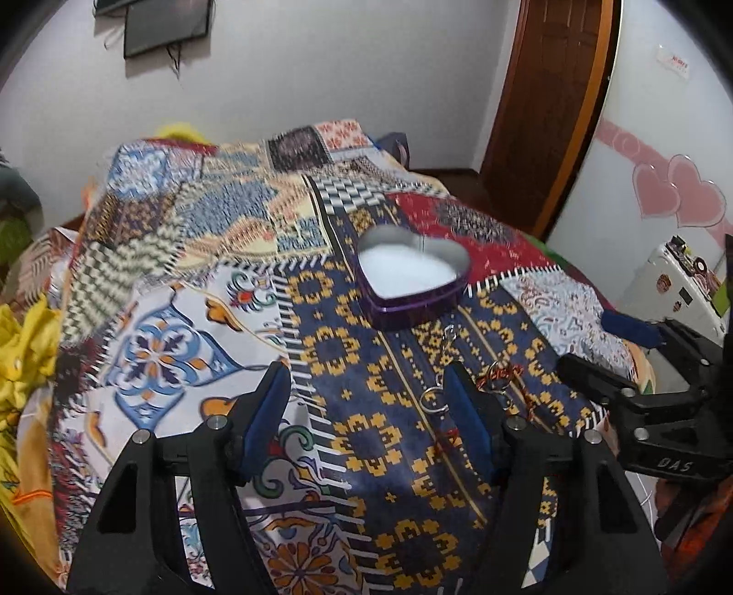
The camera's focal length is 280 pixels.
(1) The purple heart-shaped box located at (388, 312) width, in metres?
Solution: 0.088 m
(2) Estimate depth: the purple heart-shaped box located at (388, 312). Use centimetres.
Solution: 19.9 cm
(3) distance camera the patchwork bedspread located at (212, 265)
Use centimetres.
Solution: 23.3 cm
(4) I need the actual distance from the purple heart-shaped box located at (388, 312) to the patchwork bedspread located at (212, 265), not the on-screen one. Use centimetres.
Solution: 16.7 cm
